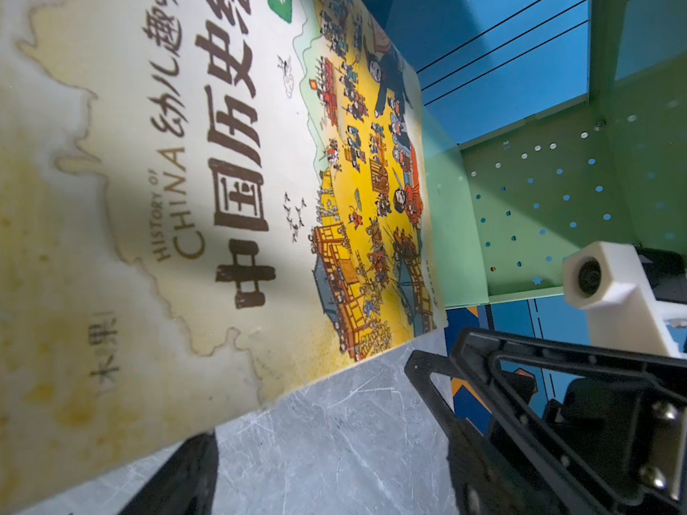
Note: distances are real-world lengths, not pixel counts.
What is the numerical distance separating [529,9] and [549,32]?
0.06 meters

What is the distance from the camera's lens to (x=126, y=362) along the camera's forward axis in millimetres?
68

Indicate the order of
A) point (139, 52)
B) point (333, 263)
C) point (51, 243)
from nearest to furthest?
point (51, 243) < point (139, 52) < point (333, 263)

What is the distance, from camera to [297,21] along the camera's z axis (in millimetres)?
144

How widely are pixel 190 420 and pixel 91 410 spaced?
22mm

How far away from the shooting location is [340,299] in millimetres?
144

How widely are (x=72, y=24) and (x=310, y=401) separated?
0.29 meters

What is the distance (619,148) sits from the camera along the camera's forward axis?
0.32 m

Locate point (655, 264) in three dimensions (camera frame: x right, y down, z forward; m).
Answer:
(0.168, 0.004, 0.181)

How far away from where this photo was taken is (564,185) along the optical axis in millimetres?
362

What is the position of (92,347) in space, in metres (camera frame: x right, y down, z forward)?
(-0.050, 0.017, 0.064)

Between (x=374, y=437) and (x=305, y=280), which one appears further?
(x=374, y=437)

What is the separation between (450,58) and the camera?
48.8cm

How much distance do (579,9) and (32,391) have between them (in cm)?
61.3

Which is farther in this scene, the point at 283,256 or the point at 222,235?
the point at 283,256

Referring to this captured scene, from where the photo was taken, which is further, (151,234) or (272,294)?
(272,294)

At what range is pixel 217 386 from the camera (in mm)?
86

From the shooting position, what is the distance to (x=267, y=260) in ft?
0.36

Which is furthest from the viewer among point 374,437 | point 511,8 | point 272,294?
point 511,8

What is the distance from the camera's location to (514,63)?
1.648 feet

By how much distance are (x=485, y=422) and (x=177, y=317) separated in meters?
0.67

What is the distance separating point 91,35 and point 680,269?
26.9 cm

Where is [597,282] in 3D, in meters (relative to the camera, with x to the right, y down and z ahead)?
(0.142, 0.013, 0.188)
